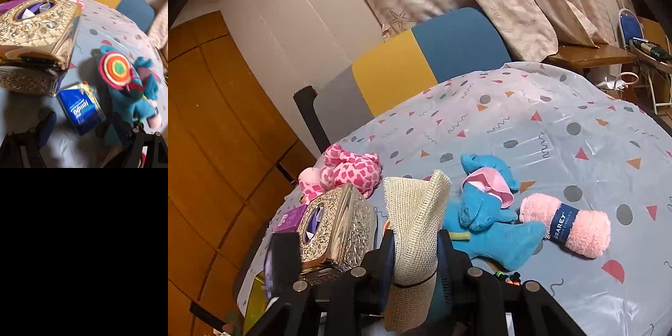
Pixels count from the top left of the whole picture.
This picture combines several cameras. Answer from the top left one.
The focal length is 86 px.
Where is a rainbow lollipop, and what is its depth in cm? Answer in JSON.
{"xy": [116, 70], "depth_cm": 12.9}
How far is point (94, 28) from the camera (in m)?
0.26
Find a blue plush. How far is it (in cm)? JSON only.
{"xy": [145, 90], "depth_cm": 15.2}
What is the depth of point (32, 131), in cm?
6.7
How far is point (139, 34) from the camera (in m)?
0.33
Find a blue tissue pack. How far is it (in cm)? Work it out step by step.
Pixel: (83, 109)
Endpoints: (66, 115), (96, 99)
Apparent size = √((96 − 66)² + (115 − 99)²) = 34 px
True size ≈ 5.5 cm
Depth = focal length × true size ÷ apparent size = 86 × 5.5 ÷ 34 = 13.9 cm
